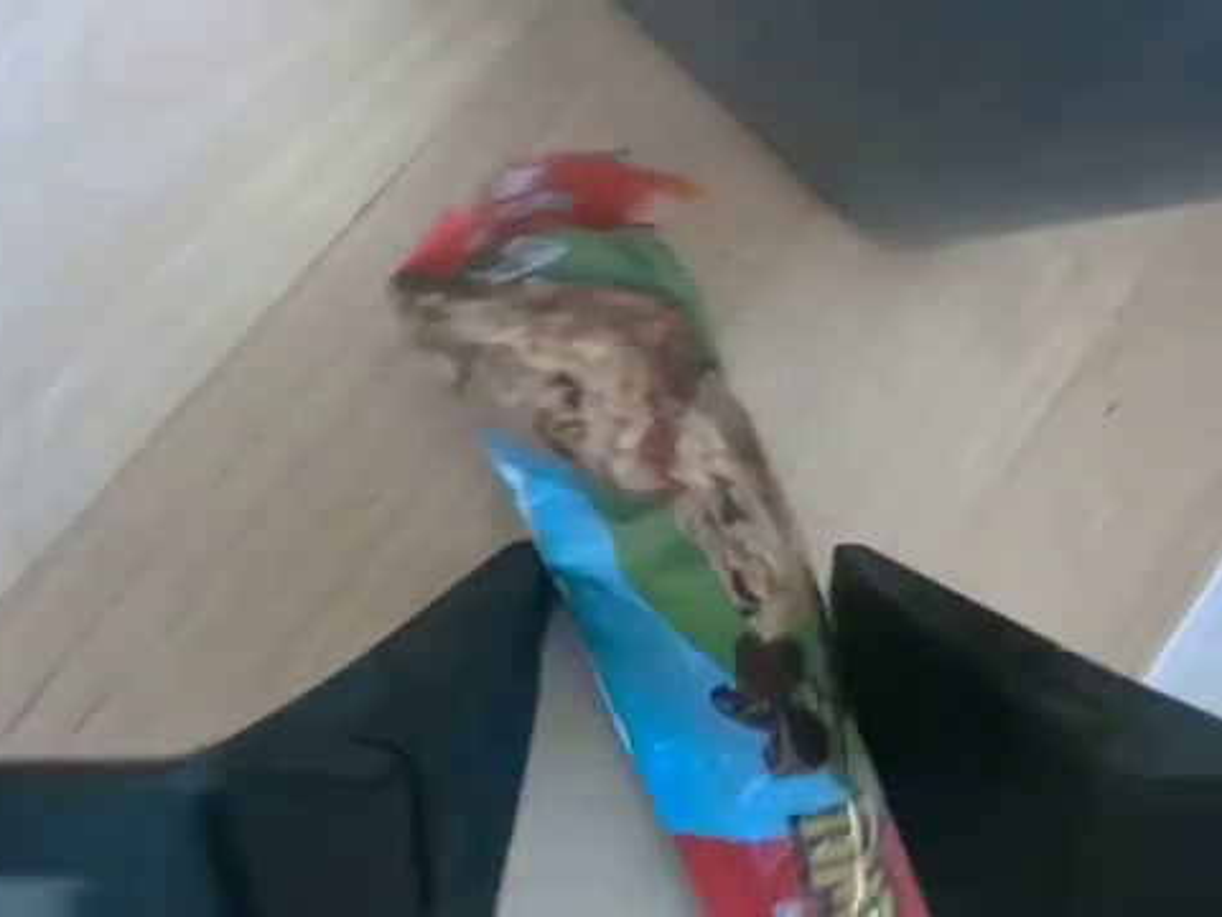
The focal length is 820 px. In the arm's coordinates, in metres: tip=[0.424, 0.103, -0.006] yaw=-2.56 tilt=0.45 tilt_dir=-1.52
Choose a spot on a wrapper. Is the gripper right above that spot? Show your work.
Wrapper: at (678, 640)
Spot straight below the gripper: (690, 598)
Offset right in the image ~ -0.008 m
Offset up in the image ~ -0.001 m
Image right, in the arm's axes = (cos(yaw), sin(yaw)) = (cos(-2.56), sin(-2.56)) = (-0.836, -0.549)
Image up, in the arm's axes = (-sin(yaw), cos(yaw)) = (0.549, -0.836)
Move = offset right * image right + offset up * image up = -0.008 * (-0.836, -0.549) + (-0.001) * (0.549, -0.836) = (0.006, 0.005) m
Goal = tip + move = (0.424, 0.103) + (0.006, 0.005) = (0.430, 0.108) m
Distance to move = sqrt(0.006**2 + 0.005**2) = 0.008 m
Lined up (within 0.02 m)? 0.008 < 0.02, so yes
